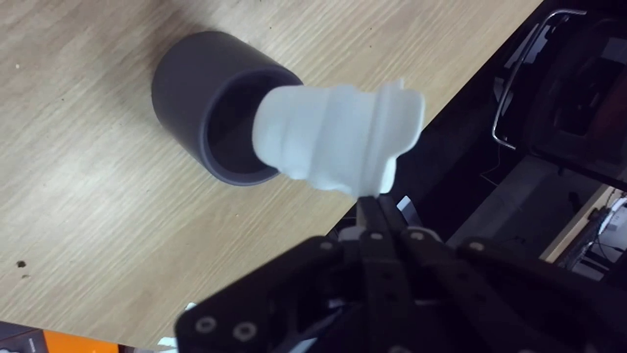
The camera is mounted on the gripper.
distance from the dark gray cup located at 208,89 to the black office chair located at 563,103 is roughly 1573 mm
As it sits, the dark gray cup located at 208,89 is 83 mm tall.
